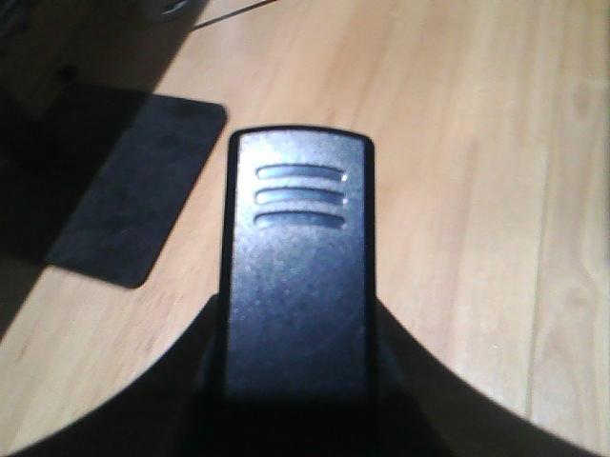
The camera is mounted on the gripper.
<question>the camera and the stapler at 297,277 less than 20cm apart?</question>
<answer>yes</answer>
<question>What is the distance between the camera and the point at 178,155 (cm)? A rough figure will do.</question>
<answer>Depth: 42cm.</answer>
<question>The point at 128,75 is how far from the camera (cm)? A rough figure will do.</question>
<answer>Maybe 49cm.</answer>
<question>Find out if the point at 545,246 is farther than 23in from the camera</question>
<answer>no</answer>
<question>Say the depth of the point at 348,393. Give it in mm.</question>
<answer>75mm, roughly.</answer>
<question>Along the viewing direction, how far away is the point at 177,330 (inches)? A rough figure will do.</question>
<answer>I'd say 13in.</answer>
